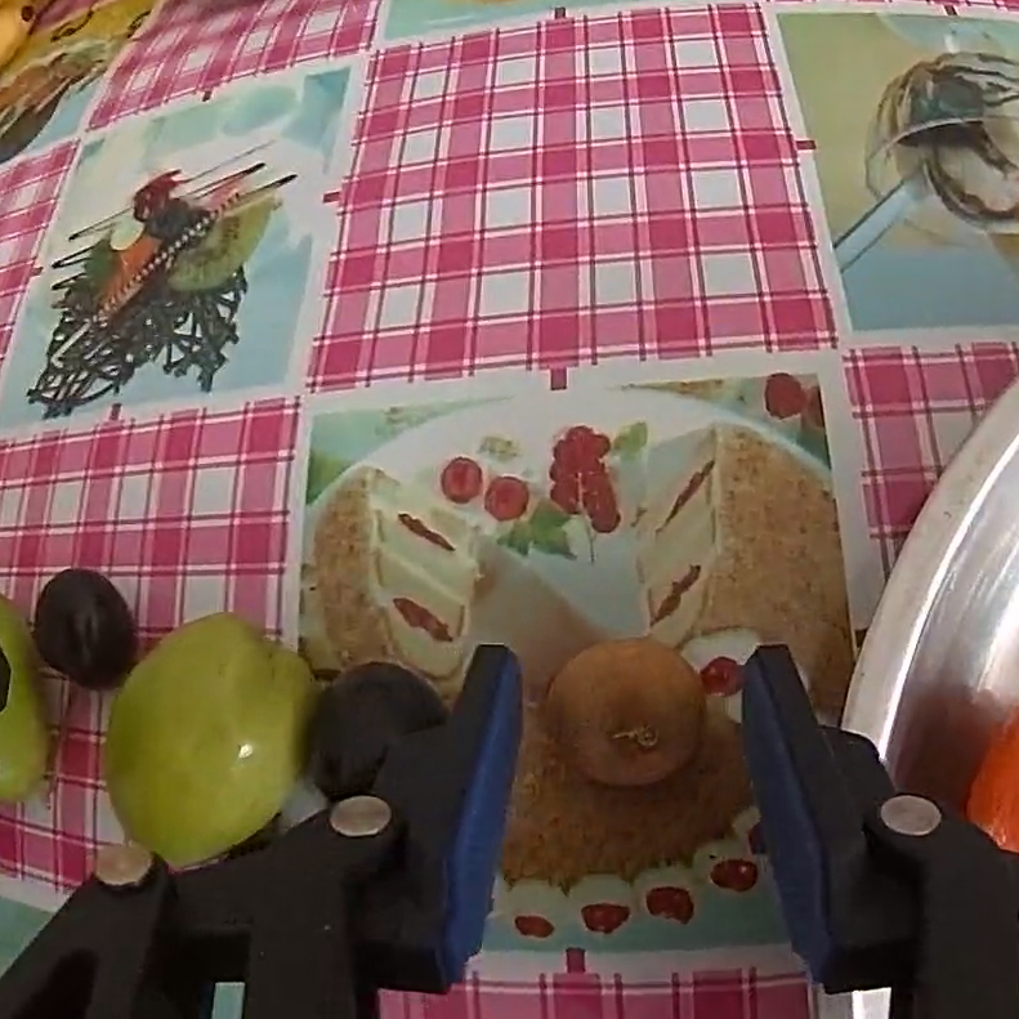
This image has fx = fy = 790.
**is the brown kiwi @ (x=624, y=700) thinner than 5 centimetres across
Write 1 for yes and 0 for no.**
1

